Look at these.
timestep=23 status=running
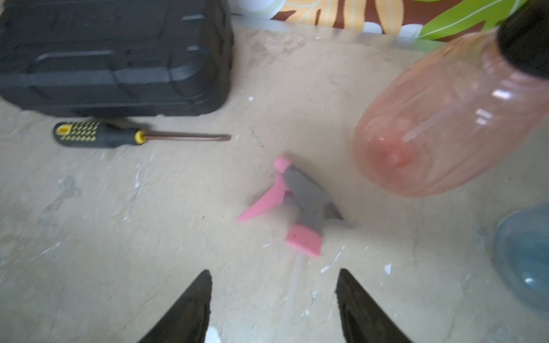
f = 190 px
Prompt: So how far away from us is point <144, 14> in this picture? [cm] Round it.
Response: roughly 18 cm

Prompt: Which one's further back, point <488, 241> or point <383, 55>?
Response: point <383, 55>

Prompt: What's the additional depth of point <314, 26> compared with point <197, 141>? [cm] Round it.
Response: roughly 5 cm

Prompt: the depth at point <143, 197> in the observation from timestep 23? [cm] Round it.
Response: roughly 21 cm

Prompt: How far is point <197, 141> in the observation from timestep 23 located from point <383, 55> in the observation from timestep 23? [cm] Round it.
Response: roughly 24 cm

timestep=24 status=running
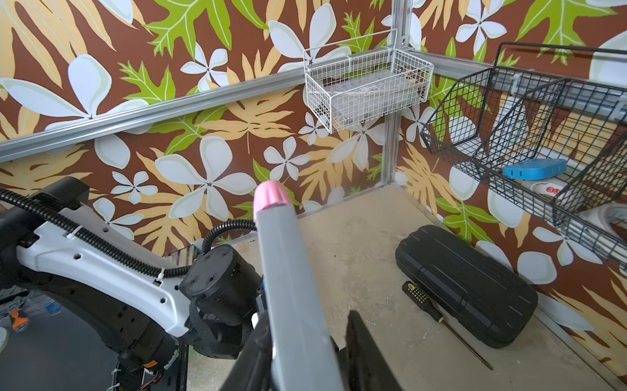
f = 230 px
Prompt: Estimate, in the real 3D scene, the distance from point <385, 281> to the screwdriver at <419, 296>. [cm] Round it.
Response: roughly 8 cm

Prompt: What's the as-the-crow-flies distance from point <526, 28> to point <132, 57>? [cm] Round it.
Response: roughly 71 cm

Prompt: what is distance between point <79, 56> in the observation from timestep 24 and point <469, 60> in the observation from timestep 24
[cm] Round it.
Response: roughly 76 cm

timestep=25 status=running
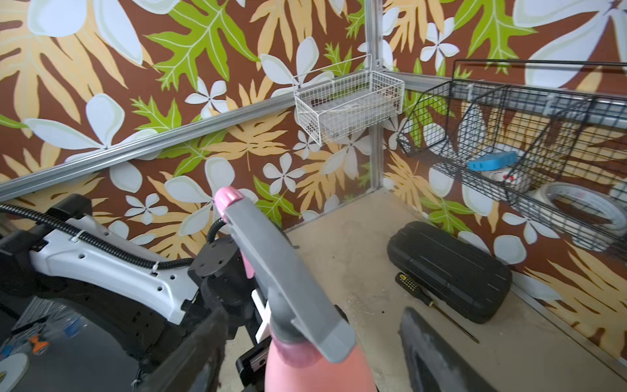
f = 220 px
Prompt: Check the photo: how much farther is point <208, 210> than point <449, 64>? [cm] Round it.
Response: roughly 21 cm

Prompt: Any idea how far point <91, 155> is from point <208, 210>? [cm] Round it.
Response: roughly 29 cm

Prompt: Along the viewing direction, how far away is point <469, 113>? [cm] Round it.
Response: roughly 48 cm

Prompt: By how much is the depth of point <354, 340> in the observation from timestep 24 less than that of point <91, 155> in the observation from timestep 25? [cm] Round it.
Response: 43 cm

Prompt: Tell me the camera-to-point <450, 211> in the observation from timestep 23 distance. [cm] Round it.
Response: roughly 18 cm

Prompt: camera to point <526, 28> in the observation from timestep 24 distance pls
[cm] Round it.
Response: roughly 38 cm

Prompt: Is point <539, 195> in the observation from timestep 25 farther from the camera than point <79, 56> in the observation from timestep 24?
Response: no

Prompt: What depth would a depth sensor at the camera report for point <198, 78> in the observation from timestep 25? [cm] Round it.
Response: roughly 53 cm

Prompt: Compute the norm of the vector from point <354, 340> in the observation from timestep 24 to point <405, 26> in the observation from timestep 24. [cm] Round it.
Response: roughly 73 cm

